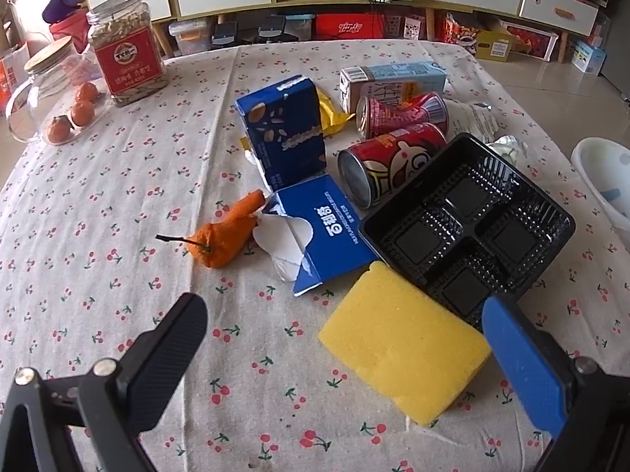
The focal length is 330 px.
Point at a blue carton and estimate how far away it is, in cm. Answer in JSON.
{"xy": [281, 117], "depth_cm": 23.6}
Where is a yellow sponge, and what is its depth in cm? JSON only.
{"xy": [403, 344], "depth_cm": 16.3}
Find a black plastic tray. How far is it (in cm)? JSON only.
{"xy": [469, 230], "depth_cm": 21.0}
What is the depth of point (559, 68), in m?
1.273
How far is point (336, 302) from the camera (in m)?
0.221
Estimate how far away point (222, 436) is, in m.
0.153
